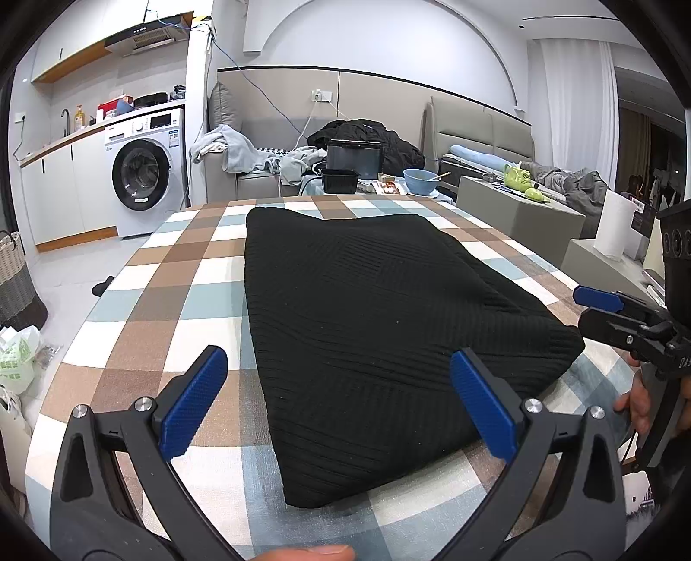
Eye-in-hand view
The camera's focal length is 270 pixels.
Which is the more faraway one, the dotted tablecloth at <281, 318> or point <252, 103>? dotted tablecloth not visible
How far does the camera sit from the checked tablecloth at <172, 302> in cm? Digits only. 26.3
